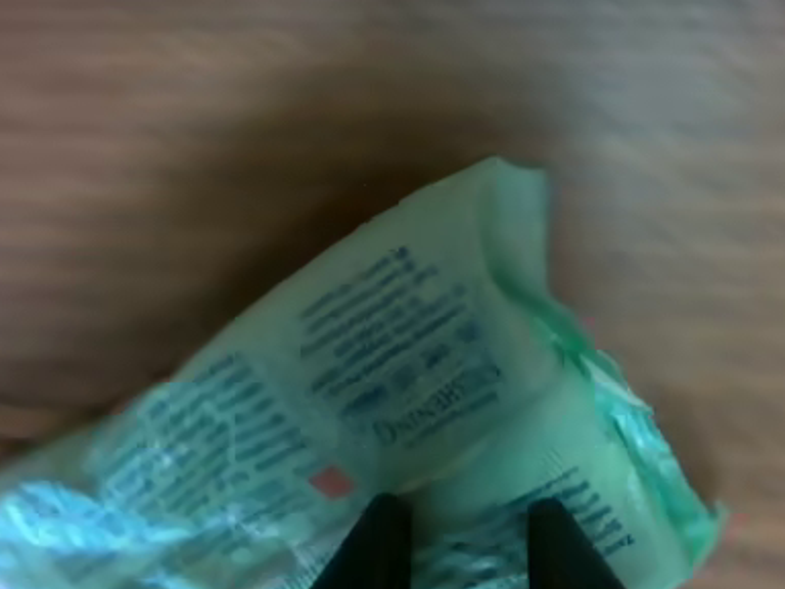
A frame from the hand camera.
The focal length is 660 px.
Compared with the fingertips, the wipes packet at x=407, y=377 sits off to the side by 11 millimetres to the left.
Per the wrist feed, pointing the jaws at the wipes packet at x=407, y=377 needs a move up.
